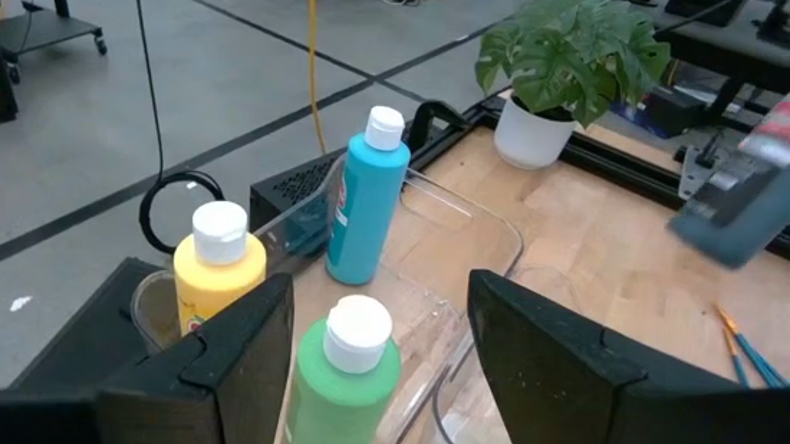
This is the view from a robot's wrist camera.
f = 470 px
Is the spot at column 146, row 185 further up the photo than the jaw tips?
Yes.
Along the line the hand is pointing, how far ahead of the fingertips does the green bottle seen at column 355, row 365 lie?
66 mm from the fingertips.
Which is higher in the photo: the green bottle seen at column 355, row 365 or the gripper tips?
In the photo, the gripper tips appear higher than the green bottle seen at column 355, row 365.
